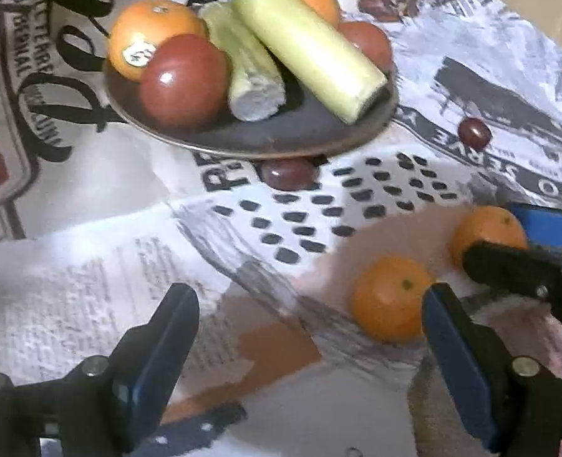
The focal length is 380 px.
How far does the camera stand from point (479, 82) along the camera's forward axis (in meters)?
0.294

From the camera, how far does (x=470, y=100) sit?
27.6 centimetres

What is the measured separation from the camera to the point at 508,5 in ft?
1.127

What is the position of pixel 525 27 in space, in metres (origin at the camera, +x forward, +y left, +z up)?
(0.331, -0.282, 0.228)

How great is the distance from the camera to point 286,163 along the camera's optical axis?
18.9 cm

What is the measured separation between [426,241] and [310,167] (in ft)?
0.228

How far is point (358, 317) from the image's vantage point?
0.143m

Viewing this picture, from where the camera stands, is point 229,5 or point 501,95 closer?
point 229,5

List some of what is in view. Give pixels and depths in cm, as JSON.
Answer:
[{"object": "dark plate", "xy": [262, 146], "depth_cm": 19.0}]

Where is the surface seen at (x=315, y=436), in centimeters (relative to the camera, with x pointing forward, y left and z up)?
(12.1, -1.1, -7.4)

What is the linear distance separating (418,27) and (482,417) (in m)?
0.414

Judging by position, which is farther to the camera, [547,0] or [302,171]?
[547,0]

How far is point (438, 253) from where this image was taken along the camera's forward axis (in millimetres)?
176

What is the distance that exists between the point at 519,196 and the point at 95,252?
0.789 feet

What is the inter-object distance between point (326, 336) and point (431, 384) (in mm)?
48

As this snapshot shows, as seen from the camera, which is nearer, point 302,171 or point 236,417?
point 236,417

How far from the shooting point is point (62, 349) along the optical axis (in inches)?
5.12

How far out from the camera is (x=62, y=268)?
154mm
